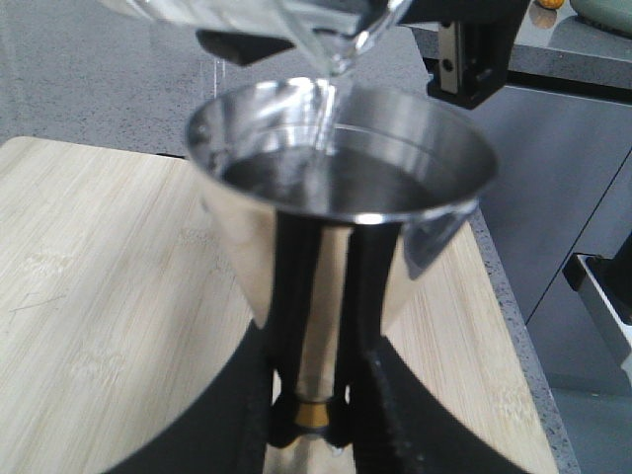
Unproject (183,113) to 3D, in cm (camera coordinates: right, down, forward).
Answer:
(-10.6, -8.3, 38.7)

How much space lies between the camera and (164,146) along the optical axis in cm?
34.4

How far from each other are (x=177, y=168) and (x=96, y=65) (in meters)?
0.210

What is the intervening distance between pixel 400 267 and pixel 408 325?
5.87 inches

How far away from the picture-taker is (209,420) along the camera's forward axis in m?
0.072

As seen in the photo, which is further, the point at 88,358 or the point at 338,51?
the point at 88,358

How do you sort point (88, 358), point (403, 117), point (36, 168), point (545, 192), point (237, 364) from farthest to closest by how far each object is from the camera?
point (545, 192)
point (36, 168)
point (88, 358)
point (403, 117)
point (237, 364)

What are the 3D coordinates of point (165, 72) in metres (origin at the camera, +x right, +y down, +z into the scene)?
(-0.137, -0.131, 0.443)

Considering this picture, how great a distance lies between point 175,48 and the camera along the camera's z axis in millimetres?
491

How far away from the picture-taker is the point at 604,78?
70.9cm

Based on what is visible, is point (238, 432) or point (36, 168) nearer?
point (238, 432)

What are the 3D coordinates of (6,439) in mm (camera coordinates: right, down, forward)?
(-100, 72, 157)

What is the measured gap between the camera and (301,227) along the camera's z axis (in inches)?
2.75

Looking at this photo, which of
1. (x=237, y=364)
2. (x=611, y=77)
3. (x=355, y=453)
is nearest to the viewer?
(x=355, y=453)

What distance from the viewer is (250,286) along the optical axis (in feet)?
0.287

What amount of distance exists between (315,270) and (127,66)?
1.405 ft

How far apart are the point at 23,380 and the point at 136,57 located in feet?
1.178

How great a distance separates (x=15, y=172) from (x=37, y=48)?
238mm

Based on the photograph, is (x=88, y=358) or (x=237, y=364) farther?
(x=88, y=358)

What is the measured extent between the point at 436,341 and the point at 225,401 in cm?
15.6

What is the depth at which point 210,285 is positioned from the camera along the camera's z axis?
0.725 ft

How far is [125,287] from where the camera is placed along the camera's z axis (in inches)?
8.41

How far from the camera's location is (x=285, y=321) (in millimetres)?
85
